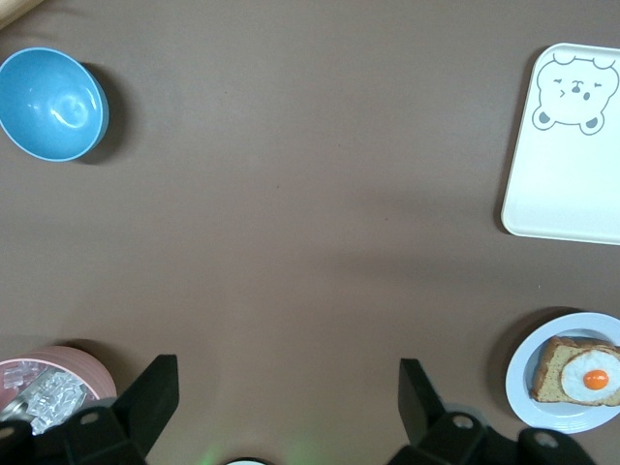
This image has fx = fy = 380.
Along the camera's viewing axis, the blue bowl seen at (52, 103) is 500 millimeters out.
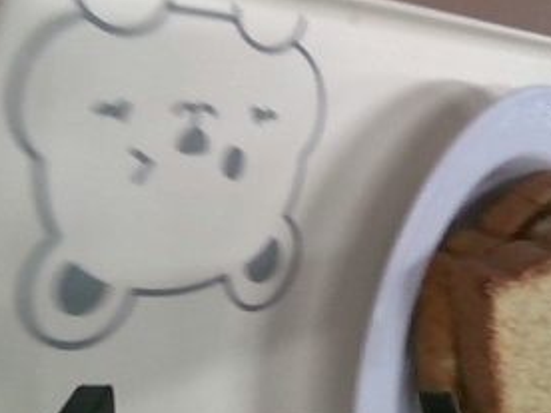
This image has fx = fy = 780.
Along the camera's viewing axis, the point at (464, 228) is 318 millimeters out.
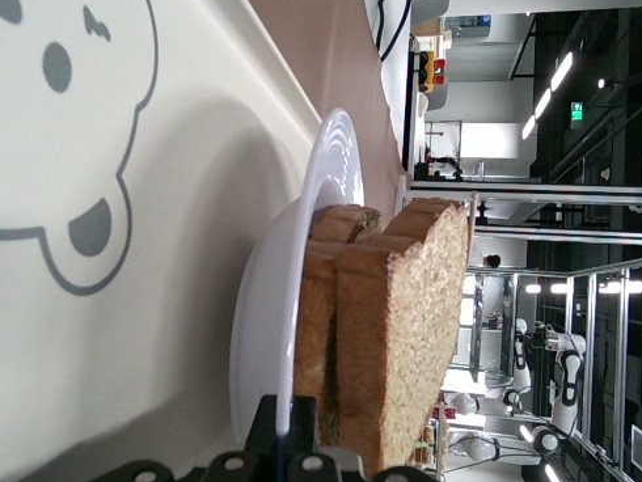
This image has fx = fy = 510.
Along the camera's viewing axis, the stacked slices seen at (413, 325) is 196 millimeters out.
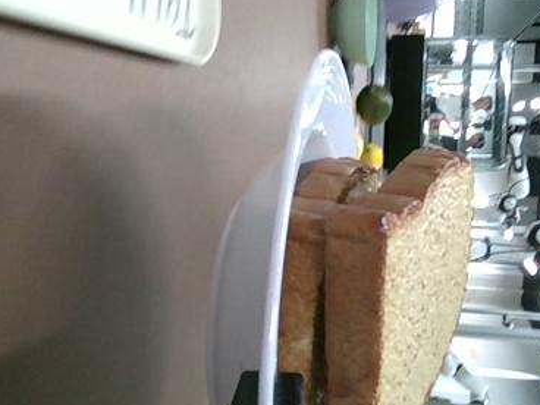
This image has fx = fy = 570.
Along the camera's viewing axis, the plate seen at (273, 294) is 148 millimeters out.
